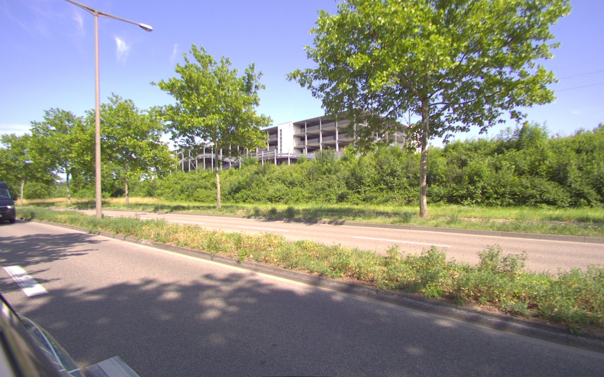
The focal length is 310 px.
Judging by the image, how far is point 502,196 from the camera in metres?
20.6

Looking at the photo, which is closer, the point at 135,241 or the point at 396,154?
the point at 135,241

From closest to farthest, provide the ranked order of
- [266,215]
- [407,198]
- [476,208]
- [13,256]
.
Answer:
[13,256], [266,215], [476,208], [407,198]

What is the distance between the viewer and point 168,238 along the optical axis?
881 cm

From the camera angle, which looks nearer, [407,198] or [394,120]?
[394,120]

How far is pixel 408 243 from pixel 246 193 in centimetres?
3219

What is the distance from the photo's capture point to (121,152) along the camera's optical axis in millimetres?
35061

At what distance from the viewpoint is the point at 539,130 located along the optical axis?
24981 mm

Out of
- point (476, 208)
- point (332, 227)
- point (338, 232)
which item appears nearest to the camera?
point (338, 232)

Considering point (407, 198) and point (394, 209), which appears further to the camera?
point (407, 198)

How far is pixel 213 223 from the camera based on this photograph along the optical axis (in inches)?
654

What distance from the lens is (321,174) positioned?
120 ft

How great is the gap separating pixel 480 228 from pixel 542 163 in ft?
46.9

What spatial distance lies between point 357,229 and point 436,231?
9.57ft

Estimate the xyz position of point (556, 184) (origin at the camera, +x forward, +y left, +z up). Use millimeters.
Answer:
(19147, -15844, 182)

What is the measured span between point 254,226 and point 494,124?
1182 centimetres

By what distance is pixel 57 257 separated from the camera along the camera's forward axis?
308 inches

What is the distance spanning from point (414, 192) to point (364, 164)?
272 inches

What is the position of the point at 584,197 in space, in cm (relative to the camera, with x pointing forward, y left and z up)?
(1810, -1657, -57)

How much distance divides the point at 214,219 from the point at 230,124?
7.49m

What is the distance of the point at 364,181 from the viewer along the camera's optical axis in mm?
29431

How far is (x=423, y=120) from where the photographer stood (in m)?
13.9

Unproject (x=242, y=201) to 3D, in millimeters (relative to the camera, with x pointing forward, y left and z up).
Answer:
(39132, 6839, -1742)
